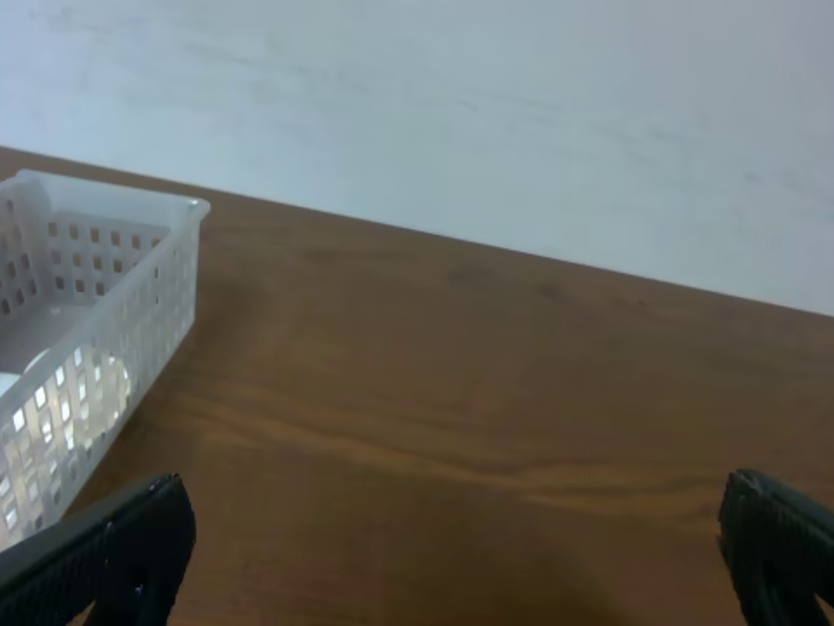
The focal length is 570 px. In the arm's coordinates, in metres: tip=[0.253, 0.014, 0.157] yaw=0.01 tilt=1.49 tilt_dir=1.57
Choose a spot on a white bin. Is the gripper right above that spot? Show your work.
White bin: pixel (46, 270)
Where the gripper would land: below the image
Error right in the image ~ -0.254 m
Error up in the image ~ 0.275 m
Image right, in the arm's axes = (cos(yaw), sin(yaw)) = (cos(0.01), sin(0.01)) = (1.000, 0.010)
Image up, in the arm's axes = (-sin(yaw), cos(yaw)) = (-0.010, 1.000)
Move = error right * image right + error up * image up = -0.254 * (1.000, 0.010) + 0.275 * (-0.010, 1.000) = (-0.257, 0.272) m
Target = tip + move = (0.253, 0.014) + (-0.257, 0.272) = (-0.004, 0.286) m
Length of the move = sqrt((-0.257)**2 + 0.272**2) = 0.374 m
Lined up (within 0.02 m)? 0.374 >= 0.02, so no
